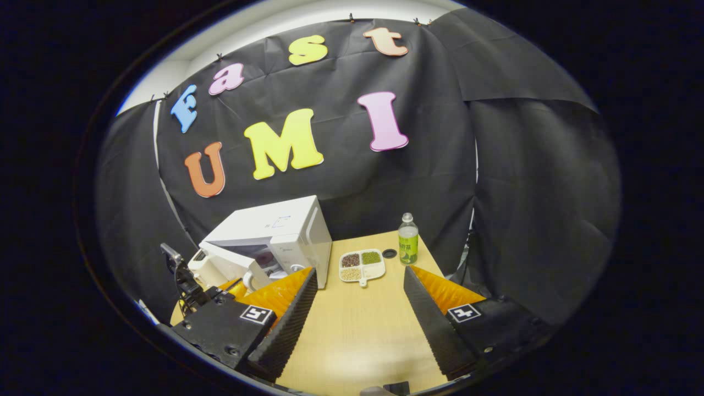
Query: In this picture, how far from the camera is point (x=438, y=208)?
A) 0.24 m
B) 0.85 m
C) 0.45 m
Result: B)
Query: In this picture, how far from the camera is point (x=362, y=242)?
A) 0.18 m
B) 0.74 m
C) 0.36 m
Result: B)
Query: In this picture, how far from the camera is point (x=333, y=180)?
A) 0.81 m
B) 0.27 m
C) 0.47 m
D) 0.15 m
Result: A)
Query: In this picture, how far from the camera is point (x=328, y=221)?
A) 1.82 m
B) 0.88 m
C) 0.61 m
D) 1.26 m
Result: B)
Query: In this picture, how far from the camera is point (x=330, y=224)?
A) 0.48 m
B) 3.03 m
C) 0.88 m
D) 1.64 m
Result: C)
